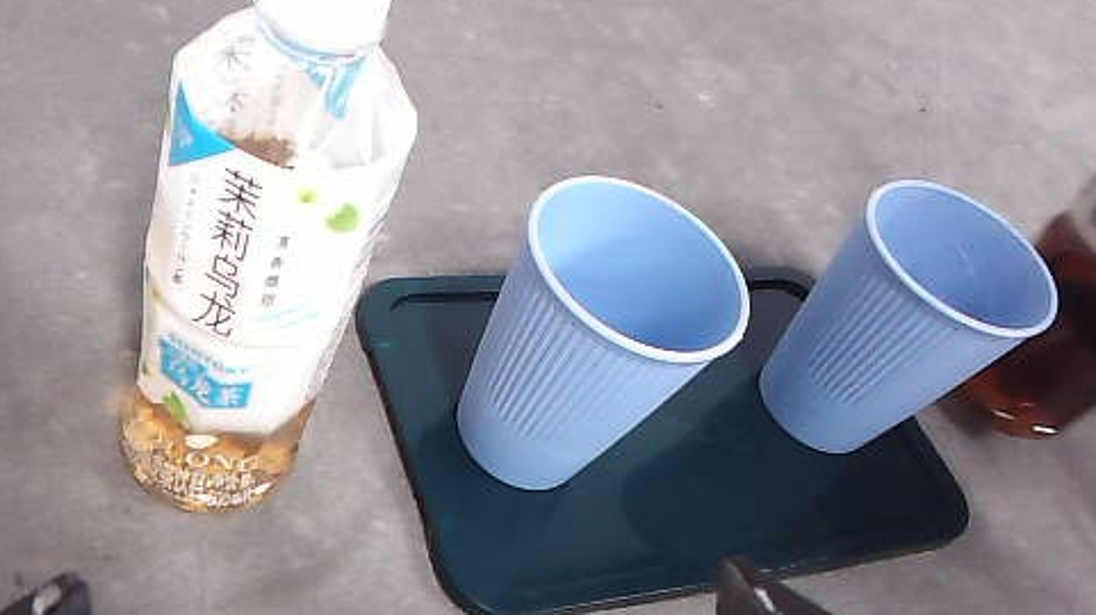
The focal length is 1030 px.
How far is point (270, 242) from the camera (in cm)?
26.0
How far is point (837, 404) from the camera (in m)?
0.45
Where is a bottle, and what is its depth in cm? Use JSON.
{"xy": [290, 119], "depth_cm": 24.3}
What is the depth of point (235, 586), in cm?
35.6
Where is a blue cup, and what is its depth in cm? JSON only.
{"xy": [620, 297], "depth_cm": 40.3}
